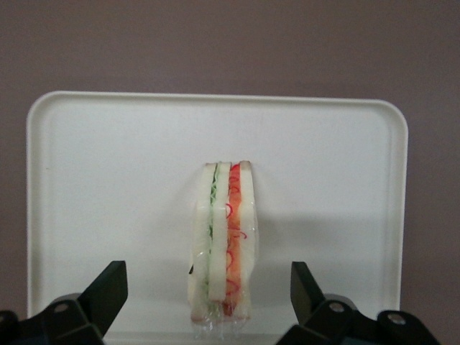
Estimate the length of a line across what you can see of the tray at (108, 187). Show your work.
Physical size ≈ 38.1 cm
Edges: (27, 216), (402, 226)
Apparent size = √((402 - 27)² + (226 - 216)²) = 375 px
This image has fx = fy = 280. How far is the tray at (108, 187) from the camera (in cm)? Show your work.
Distance from the camera = focal length · physical size / apparent size = 280 · 38.1 / 375 = 28.4 cm
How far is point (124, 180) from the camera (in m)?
0.28
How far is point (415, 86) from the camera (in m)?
0.28
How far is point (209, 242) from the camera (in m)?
0.20
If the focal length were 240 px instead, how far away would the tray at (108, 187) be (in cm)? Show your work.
Distance from the camera = focal length · physical size / apparent size = 240 · 38.1 / 375 = 24.4 cm
